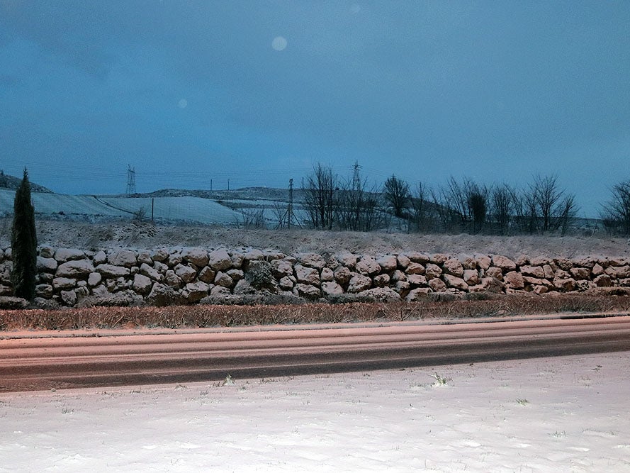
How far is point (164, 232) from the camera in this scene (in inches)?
766

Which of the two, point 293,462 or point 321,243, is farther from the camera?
point 321,243

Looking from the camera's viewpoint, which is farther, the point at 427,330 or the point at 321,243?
the point at 321,243

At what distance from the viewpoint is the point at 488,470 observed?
12.4 feet

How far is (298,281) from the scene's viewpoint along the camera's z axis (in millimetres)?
17984

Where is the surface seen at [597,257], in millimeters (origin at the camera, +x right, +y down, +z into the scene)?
(11497, 836, 22820)

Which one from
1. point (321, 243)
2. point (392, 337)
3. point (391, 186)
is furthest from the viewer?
point (391, 186)

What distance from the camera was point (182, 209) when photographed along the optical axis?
40463mm

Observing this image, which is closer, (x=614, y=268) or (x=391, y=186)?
(x=614, y=268)

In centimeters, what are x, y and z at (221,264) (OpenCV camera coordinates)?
(-292, 86, 1748)

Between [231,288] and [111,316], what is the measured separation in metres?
4.93

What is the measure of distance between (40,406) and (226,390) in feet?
6.27

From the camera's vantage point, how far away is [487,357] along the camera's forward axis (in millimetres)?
9557

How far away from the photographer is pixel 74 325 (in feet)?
40.3

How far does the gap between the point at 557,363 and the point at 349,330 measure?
5.59m

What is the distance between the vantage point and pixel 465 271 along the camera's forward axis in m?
20.2

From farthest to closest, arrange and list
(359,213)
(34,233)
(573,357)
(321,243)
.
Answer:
(359,213)
(321,243)
(34,233)
(573,357)

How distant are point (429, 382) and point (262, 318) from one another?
7.54 m

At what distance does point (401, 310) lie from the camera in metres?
15.2

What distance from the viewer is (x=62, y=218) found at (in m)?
20.7

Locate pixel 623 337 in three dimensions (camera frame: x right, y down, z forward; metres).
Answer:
(6.67, 2.18, 12.15)

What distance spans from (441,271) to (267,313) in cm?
833

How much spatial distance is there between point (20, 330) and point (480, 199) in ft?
77.3
